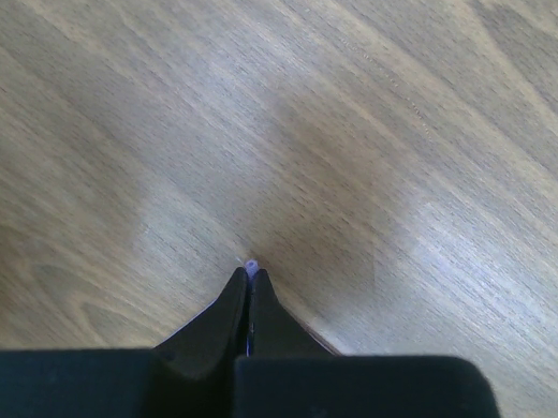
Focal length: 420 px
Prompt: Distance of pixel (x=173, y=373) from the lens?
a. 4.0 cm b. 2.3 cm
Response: a

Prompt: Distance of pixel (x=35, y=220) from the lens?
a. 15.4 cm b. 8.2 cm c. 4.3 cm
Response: a

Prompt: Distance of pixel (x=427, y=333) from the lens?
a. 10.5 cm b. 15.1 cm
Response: b

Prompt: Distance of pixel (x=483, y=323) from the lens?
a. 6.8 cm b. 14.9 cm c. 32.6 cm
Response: b

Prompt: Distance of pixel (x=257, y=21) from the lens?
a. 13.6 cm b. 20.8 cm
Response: a

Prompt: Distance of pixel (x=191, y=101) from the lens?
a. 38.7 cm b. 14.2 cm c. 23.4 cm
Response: b

